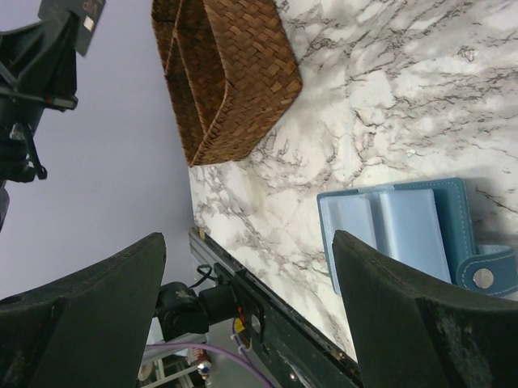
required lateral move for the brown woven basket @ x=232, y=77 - Left
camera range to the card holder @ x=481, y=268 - 17.1 centimeters
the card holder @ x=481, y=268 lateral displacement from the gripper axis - Right: 12.6 centimeters
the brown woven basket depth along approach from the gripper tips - 18.1 centimeters
